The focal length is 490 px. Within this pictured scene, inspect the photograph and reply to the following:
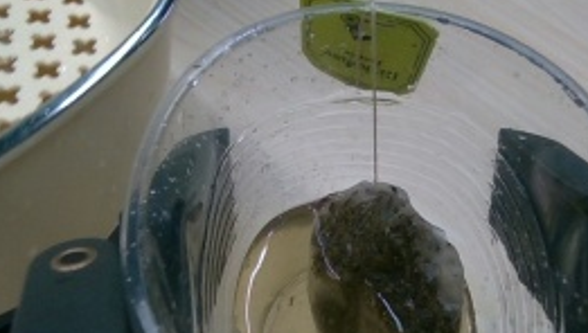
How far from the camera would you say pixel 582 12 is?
37.9cm

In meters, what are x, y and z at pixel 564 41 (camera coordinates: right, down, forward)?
(0.203, -0.094, 0.350)

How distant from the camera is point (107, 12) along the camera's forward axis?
0.153 metres

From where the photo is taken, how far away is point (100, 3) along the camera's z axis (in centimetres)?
15.5

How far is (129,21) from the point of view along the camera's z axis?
14.7 centimetres

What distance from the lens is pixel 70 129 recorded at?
0.113 meters

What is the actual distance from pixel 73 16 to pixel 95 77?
54 millimetres

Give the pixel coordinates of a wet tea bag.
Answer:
(384, 275)

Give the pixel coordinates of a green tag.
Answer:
(366, 48)

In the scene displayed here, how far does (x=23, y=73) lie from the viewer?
136 millimetres

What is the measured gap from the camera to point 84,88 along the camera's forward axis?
0.109 metres

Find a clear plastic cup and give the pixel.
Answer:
(429, 120)

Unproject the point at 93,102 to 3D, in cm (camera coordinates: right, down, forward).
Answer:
(-4.6, -1.5, 11.4)

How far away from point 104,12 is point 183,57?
0.134m

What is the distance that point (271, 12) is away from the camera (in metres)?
0.320
